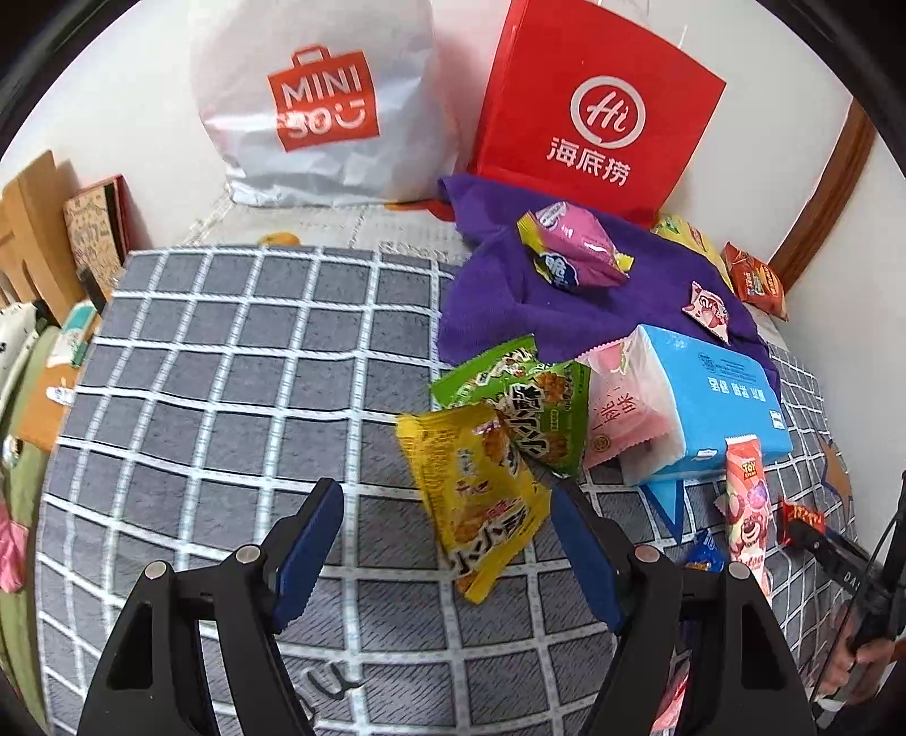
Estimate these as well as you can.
If a caption for this image read 'the pink packet located at x=630, y=394 is on the right, the yellow packet located at x=486, y=504 is on the left', would the caption contain an error?
[a] no
[b] yes
Answer: a
Counting sideways only, which of the pink packet located at x=630, y=394 or the yellow packet located at x=486, y=504 sits farther from the left side of the frame?
[a] the pink packet
[b] the yellow packet
Answer: a
